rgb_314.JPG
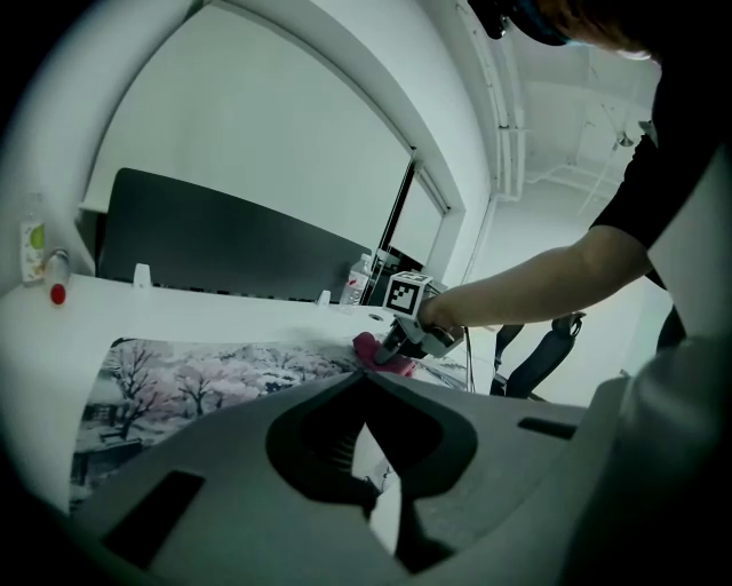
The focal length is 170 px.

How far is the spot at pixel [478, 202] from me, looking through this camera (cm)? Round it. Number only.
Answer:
178
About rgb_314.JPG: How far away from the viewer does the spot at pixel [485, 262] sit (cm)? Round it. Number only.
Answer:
234
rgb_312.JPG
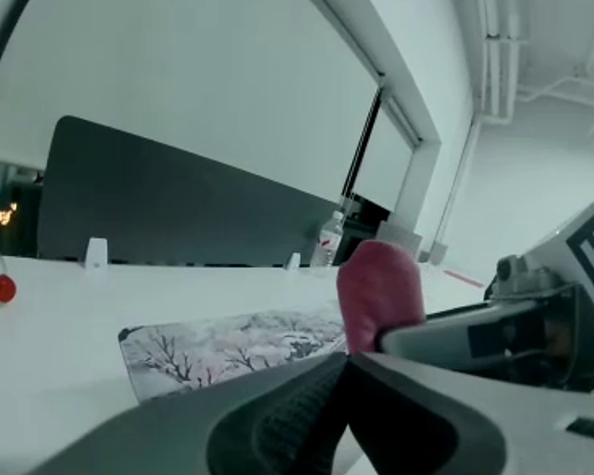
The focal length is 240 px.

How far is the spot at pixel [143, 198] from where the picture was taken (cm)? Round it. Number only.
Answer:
44
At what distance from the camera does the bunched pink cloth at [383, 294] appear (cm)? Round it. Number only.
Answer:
15
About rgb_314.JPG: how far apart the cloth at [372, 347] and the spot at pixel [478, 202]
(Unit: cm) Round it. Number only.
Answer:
232
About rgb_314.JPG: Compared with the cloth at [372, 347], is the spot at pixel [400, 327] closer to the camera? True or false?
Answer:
true
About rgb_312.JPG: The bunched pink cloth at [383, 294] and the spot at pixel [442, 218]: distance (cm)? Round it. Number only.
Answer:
281
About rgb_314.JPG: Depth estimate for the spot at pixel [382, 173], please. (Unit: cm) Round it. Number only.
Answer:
82
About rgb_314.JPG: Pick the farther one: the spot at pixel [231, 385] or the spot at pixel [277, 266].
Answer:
spot at pixel [277, 266]
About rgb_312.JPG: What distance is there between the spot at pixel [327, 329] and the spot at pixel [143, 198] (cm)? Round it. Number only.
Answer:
43
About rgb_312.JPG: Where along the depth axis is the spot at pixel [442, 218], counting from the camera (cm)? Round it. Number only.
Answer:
246
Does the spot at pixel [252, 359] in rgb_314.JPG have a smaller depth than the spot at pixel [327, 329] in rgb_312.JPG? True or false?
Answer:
true
